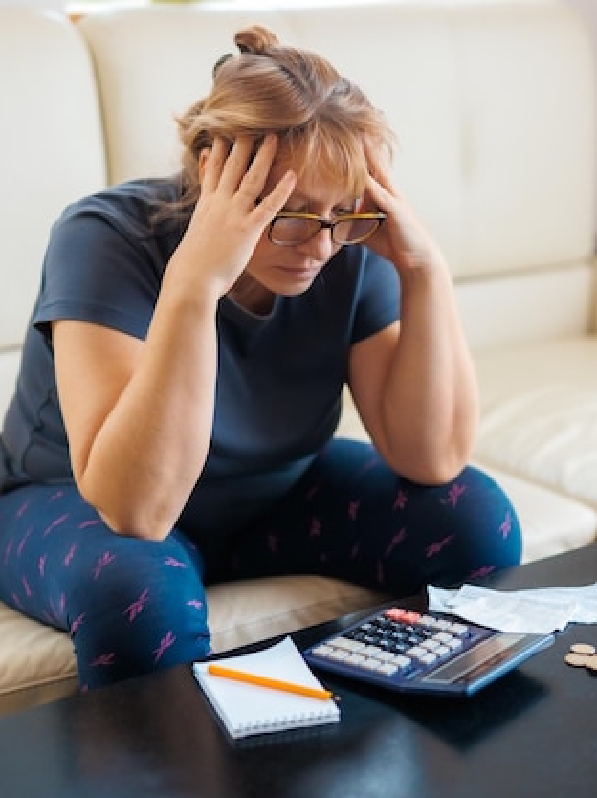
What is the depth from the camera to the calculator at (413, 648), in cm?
140.6
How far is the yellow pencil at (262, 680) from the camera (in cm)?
135.1
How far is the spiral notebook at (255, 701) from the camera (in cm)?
133.0
